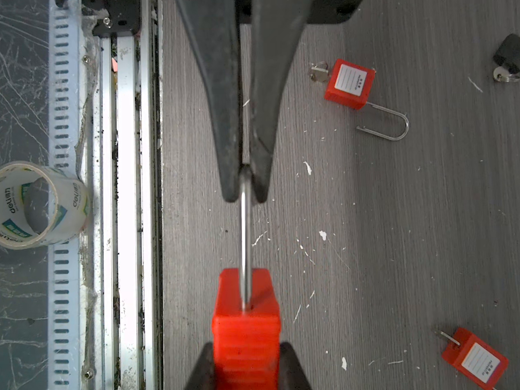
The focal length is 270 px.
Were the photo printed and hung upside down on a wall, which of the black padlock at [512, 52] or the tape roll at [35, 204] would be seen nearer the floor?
the black padlock

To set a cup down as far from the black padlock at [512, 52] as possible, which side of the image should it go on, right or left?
left

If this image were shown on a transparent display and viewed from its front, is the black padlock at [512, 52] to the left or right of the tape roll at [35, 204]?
right

